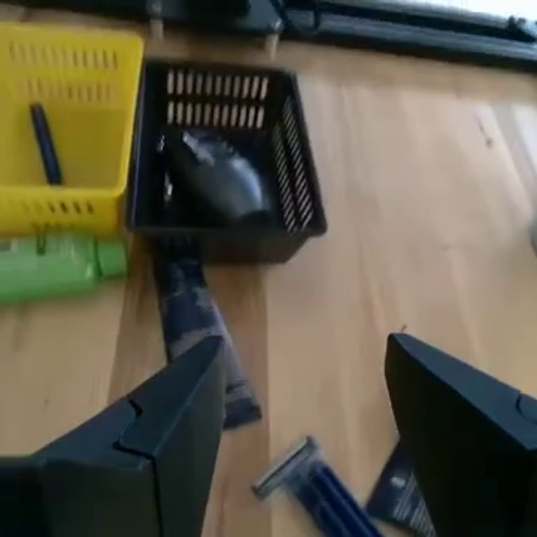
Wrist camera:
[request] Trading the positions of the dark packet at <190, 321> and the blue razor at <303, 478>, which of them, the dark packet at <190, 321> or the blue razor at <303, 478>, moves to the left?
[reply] the blue razor
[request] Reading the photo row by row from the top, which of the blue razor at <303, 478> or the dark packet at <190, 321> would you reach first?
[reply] the dark packet
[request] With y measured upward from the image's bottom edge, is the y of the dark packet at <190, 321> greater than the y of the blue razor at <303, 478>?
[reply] yes
